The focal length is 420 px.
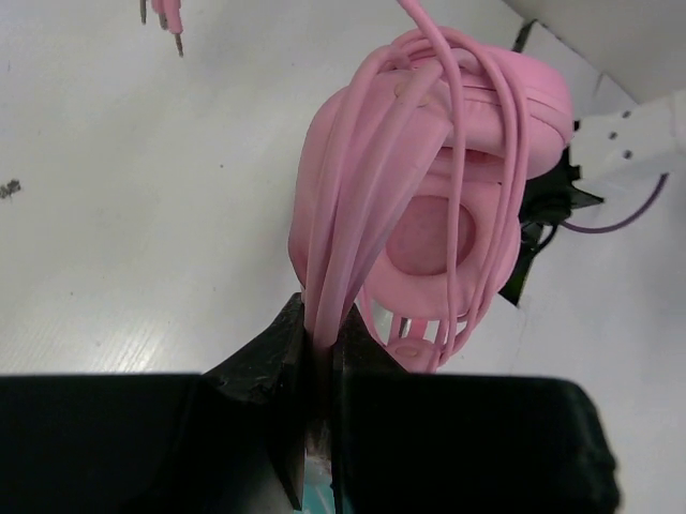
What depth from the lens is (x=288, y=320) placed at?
0.113m

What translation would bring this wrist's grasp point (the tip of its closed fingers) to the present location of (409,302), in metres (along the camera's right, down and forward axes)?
(0.039, 0.004, 0.057)

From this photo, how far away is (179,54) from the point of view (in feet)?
1.393

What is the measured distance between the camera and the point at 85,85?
1.283ft

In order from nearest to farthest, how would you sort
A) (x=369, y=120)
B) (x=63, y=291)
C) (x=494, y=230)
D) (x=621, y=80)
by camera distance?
(x=369, y=120), (x=494, y=230), (x=63, y=291), (x=621, y=80)

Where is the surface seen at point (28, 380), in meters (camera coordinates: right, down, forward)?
(-0.026, 0.010, 0.034)

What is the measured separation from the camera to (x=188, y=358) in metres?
0.387

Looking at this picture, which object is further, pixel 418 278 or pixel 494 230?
pixel 418 278

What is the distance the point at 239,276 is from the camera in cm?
41.3

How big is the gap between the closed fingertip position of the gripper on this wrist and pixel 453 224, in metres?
0.073

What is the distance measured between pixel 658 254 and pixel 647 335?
0.417 ft

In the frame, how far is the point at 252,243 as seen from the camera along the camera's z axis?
422 mm

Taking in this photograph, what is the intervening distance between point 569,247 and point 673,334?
0.224m

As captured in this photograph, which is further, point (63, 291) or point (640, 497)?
point (640, 497)

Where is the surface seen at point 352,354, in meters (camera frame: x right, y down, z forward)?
(0.002, 0.020, 0.090)

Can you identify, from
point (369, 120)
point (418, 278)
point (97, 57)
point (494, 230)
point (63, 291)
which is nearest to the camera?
point (369, 120)

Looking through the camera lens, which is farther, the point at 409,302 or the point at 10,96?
the point at 10,96

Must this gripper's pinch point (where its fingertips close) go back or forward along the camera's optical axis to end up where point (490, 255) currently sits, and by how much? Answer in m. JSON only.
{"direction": "forward", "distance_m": 0.037}

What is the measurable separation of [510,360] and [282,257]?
0.299 metres

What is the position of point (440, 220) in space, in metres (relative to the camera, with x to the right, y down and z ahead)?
(0.044, -0.019, 0.193)

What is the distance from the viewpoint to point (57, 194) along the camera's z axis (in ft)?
1.215

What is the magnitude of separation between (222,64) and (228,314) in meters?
0.260

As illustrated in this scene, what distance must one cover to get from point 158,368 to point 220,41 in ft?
1.109

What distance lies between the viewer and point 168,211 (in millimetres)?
400

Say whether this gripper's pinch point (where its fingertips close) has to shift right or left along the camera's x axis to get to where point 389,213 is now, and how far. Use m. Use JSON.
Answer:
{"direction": "right", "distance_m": 0.018}

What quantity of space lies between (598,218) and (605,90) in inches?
7.95

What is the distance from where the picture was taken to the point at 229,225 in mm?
418
